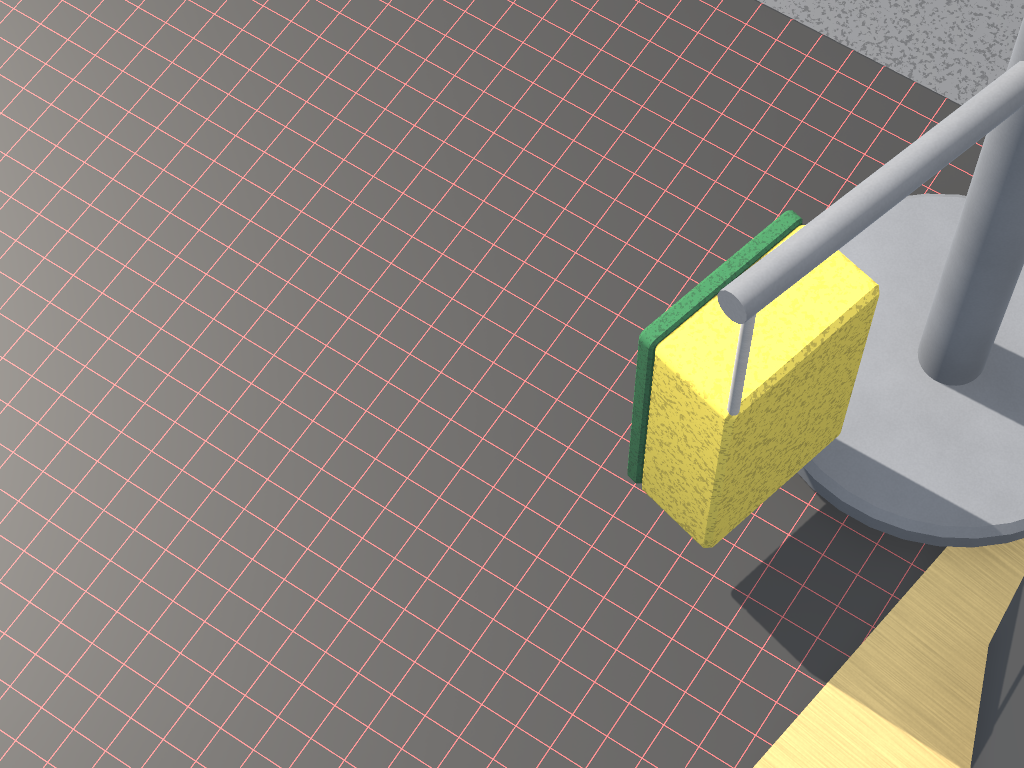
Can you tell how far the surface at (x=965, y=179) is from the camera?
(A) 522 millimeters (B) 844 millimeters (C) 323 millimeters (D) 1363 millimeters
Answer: (B) 844 millimeters
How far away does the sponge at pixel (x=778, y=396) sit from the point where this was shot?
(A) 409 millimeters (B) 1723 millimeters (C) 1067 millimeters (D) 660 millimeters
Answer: (D) 660 millimeters
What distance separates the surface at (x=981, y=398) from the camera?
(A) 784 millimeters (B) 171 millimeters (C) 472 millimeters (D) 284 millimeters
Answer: (A) 784 millimeters
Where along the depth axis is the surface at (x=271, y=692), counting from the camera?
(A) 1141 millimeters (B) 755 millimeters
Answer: (B) 755 millimeters
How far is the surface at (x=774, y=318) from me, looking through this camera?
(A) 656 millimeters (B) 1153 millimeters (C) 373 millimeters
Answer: (A) 656 millimeters
